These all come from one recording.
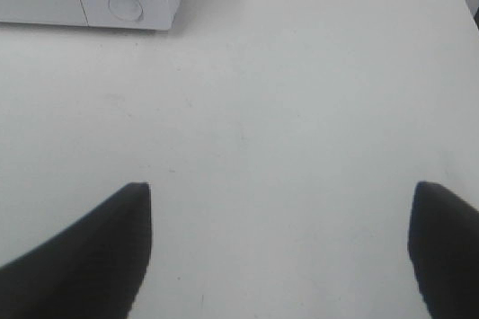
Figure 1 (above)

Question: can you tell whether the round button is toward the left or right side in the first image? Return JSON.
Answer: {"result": "left"}

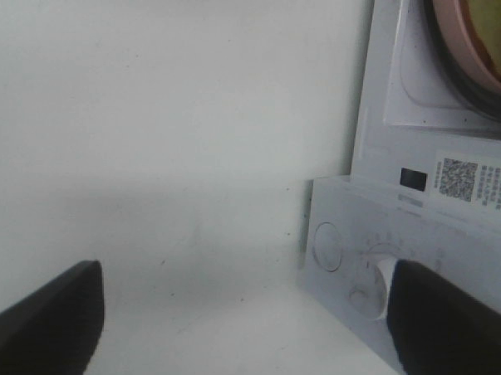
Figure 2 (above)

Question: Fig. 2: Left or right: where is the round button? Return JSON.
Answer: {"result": "right"}

